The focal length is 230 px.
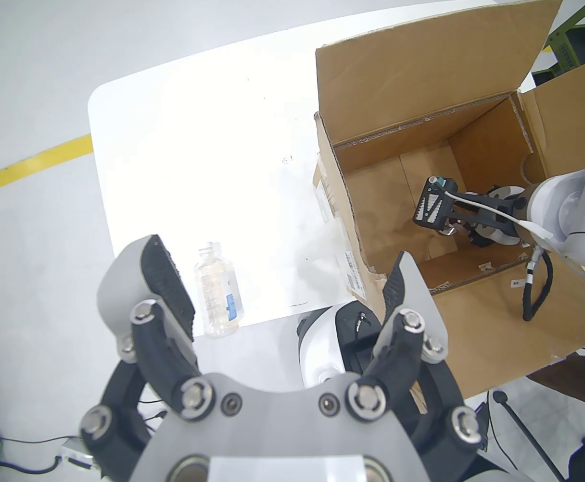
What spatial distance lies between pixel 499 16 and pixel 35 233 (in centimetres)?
178.5

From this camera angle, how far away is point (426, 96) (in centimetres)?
28.8

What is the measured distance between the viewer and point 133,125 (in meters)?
0.475

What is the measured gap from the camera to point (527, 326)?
0.885ft

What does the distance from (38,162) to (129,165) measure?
1.181 metres

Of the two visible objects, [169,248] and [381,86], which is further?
[169,248]

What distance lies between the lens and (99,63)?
108.3 cm

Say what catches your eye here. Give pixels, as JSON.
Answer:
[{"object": "clear plastic bottle", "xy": [217, 295]}]

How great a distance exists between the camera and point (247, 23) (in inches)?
43.13

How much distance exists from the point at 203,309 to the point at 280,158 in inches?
13.87

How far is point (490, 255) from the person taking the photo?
0.373 metres

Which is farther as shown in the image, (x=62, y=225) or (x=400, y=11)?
(x=62, y=225)

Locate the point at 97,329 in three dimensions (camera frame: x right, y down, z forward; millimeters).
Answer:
(-974, 445, 1061)

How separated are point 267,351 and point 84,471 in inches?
47.49

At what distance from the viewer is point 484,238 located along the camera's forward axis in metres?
0.338

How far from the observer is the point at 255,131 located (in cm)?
47.7

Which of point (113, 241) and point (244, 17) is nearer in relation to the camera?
point (113, 241)

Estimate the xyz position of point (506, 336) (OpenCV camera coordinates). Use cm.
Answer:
(25.9, 11.6, 26.9)
